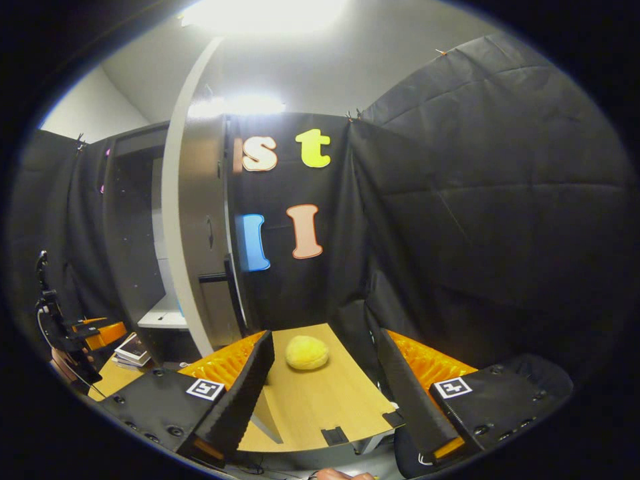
[request] Under 20 in from the camera, the spot at [393, 313]? Write 1 for yes and 0 for no.
[reply] 0
[request] Is it the spot at [367, 88] or the yellow ball at [305, 352] that's farther from the camera?
[reply] spot at [367, 88]
[request] what depth is the spot at [317, 359] at
(in inches) Number only.
[reply] 25.8
[request] Measure the straight-line distance from the yellow ball at [305, 352] to the spot at [465, 172]. (in inches) Number only.
[reply] 32.4
[request] Estimate the distance that separates the spot at [367, 88] and the spot at [317, 359]. (in inches) Number only.
[reply] 66.6
[request] Verify: the spot at [486, 338] has smaller depth from the camera than the spot at [360, 159]. Write 1 for yes and 0 for no.
[reply] 1
